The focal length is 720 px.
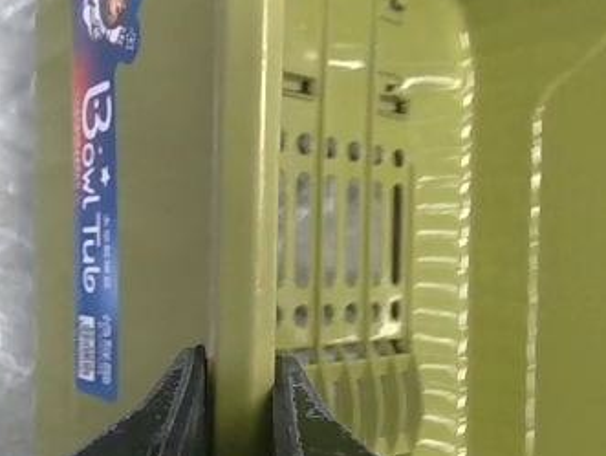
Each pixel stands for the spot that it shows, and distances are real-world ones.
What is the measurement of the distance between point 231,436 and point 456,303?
0.910 feet

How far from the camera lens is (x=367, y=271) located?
0.350m

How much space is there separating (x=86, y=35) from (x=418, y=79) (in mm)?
202

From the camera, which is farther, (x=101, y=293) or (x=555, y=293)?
(x=555, y=293)

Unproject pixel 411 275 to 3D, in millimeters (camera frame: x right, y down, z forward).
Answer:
(55, 25, 367)

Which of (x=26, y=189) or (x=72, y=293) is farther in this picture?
(x=26, y=189)

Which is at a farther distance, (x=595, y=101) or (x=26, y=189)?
(x=595, y=101)

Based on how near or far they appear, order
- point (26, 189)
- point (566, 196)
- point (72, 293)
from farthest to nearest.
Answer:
point (566, 196), point (26, 189), point (72, 293)

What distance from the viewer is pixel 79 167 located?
21.4 cm

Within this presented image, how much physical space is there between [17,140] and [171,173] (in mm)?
171

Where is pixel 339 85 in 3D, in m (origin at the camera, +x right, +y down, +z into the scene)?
(0.017, -0.066, 0.340)

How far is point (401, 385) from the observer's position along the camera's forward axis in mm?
357

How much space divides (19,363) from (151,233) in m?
0.162

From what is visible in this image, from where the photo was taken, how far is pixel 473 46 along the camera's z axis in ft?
1.264

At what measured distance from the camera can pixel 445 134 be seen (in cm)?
37.9

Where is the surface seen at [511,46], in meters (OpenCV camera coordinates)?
(0.105, -0.091, 0.373)

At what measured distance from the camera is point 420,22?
36.7cm

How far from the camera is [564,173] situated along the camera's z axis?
0.358 meters

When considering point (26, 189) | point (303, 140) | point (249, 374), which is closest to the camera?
point (249, 374)

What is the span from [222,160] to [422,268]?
0.256m

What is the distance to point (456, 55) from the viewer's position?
15.04 inches

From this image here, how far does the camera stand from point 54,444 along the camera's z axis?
242 millimetres

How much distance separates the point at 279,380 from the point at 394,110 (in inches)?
10.07
